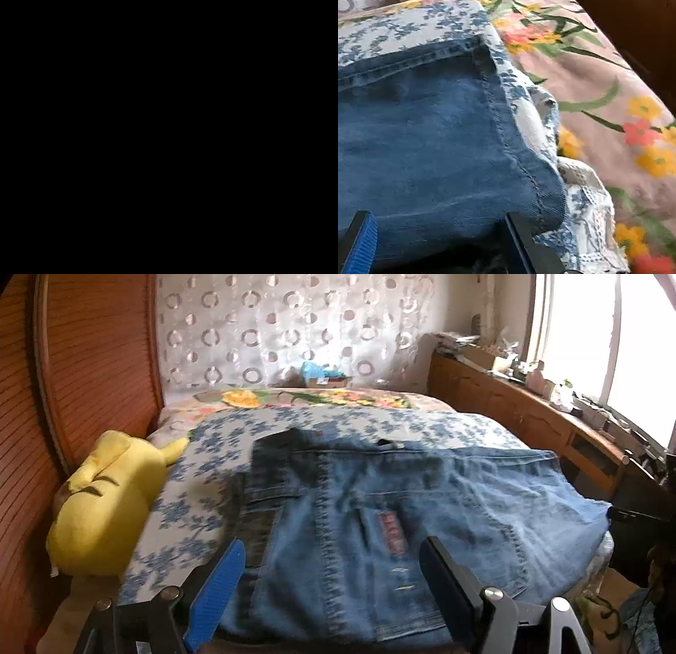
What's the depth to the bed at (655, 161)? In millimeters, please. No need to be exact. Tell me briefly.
Roughly 507 millimeters from the viewpoint.
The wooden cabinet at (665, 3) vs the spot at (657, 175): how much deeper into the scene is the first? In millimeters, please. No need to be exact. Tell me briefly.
Just about 713 millimeters.
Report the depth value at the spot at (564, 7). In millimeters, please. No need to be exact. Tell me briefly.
About 1083 millimeters from the camera.
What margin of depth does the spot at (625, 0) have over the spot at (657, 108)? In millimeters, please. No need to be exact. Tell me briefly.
849 millimeters, approximately.
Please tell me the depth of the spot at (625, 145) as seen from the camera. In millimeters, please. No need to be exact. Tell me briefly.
548 millimeters.
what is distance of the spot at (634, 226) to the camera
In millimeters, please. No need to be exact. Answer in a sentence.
It's about 416 millimeters away.
